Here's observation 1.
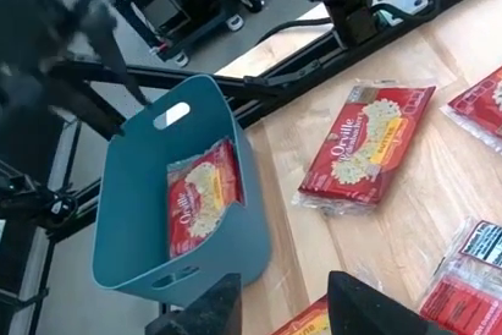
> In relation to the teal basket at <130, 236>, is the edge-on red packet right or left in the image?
right
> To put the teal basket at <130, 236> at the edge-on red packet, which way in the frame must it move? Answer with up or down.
up
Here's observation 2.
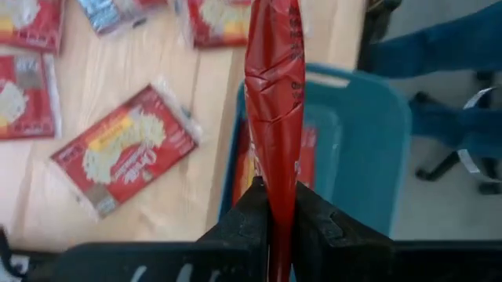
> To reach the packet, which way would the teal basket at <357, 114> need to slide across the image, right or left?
left
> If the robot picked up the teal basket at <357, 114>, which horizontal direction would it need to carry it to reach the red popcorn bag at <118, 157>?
left
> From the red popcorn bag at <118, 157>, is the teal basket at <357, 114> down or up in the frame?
up
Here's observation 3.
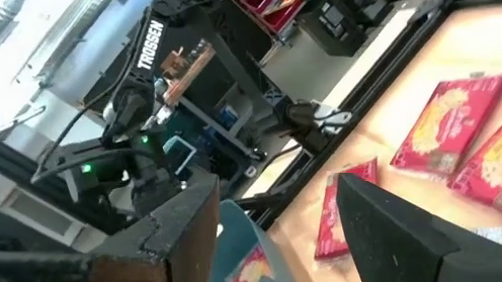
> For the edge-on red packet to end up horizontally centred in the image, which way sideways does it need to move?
left
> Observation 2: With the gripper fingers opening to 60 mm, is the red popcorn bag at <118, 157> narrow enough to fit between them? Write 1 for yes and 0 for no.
0
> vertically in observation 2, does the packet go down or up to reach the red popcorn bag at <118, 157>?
down
